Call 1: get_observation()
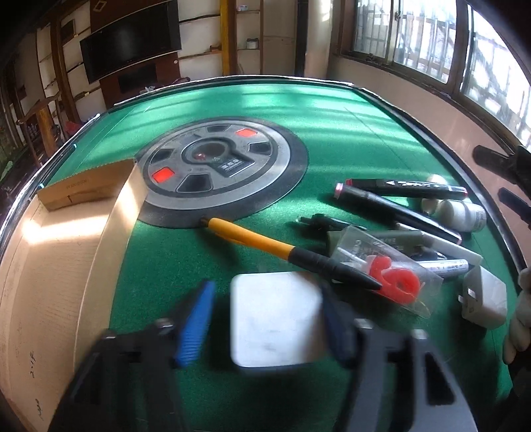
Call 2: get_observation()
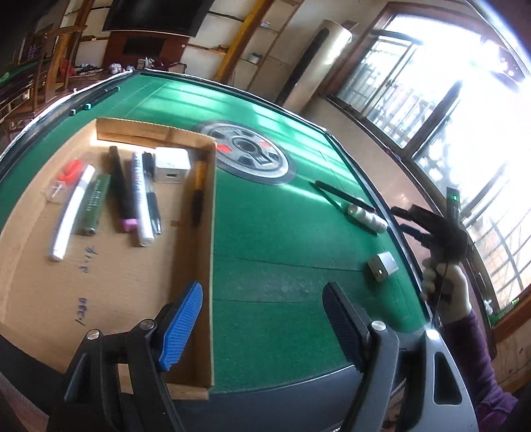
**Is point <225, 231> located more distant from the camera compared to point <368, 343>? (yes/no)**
Yes.

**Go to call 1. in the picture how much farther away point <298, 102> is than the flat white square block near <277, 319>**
About 26.6 cm.

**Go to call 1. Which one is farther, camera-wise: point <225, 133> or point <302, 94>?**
Point <302, 94>.

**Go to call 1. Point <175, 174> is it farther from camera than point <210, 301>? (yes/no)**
Yes.

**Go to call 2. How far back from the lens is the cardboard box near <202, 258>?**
About 17.2 cm.

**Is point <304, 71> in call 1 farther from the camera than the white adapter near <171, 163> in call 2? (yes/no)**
Yes.

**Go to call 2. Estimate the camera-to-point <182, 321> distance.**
About 8.0 cm.

